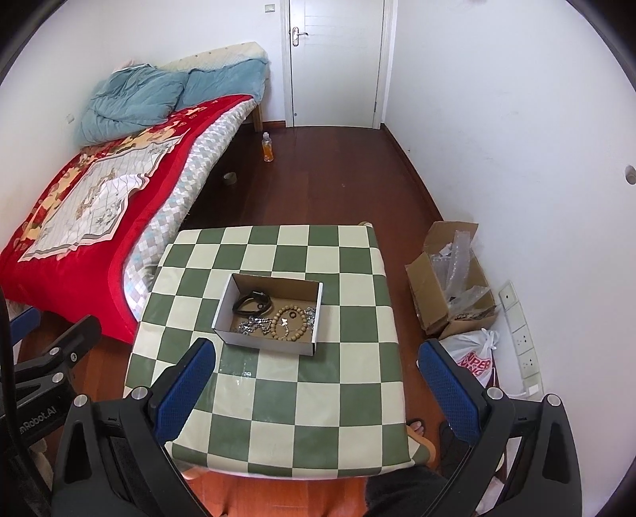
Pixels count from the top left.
<question>How far off is the point at 193,266 from whoever took this picture?
A: 22 inches
B: 12 inches</question>
<answer>A</answer>
<question>Has the point at 133,121 got more than 30 inches of space between it and the camera?
A: Yes
B: No</question>
<answer>A</answer>
<question>If I'm looking through this camera, how far away is the point at 177,137?
A: 38 inches
B: 76 inches</question>
<answer>A</answer>
<question>Can you tell me whether the point at 117,256 or the point at 213,193 is closer to the camera?
A: the point at 213,193
B: the point at 117,256</question>
<answer>B</answer>
<question>Give the depth of the point at 437,110 relative to the camera.
A: 43 inches
B: 16 inches
C: 26 inches
D: 9 inches</question>
<answer>A</answer>
<question>Compute the depth of the point at 392,243 in camera coordinates.
A: 11 inches
B: 18 inches
C: 30 inches
D: 48 inches</question>
<answer>D</answer>
